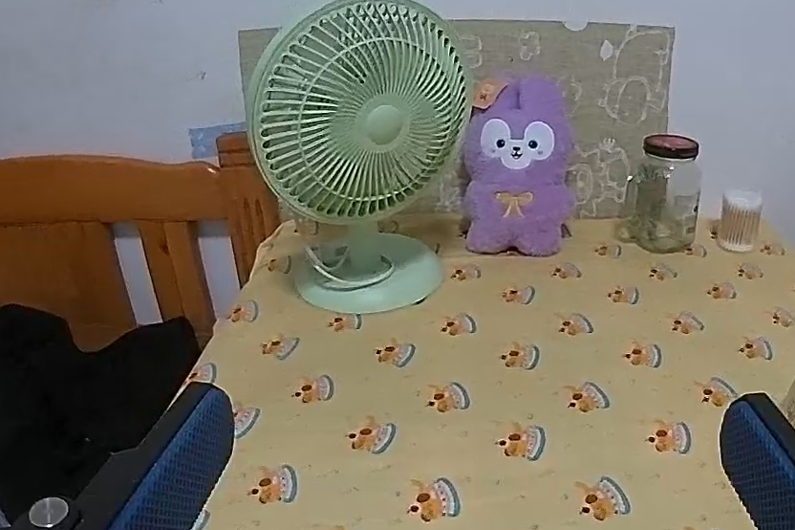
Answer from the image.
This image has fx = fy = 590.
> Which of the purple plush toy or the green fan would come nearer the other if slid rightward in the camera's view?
The green fan
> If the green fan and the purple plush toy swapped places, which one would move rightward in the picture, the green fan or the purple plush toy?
The green fan
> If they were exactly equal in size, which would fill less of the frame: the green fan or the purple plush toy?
The purple plush toy
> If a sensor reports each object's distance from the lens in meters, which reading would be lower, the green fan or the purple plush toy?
The green fan
